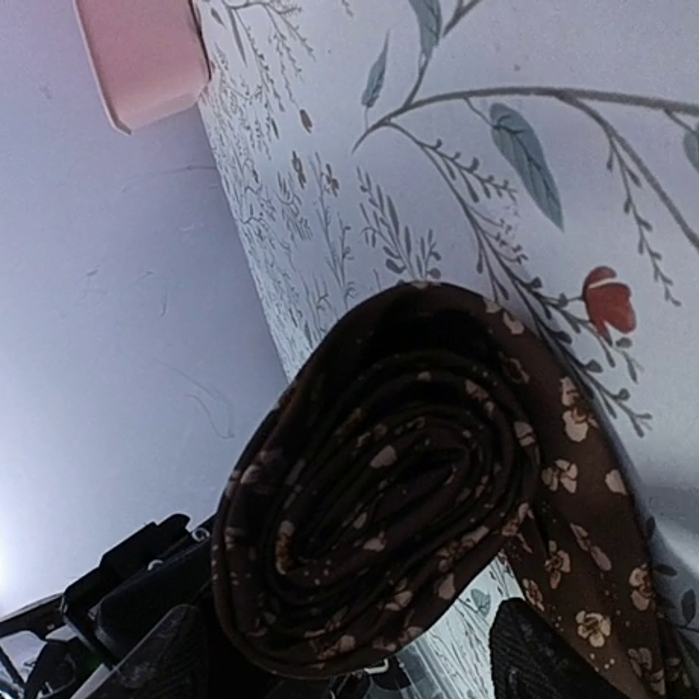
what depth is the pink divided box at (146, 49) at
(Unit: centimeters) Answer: roughly 31.3 centimetres
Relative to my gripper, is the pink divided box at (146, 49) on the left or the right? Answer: left
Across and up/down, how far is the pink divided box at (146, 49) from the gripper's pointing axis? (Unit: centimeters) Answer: 14.3 centimetres to the left; 16.0 centimetres up
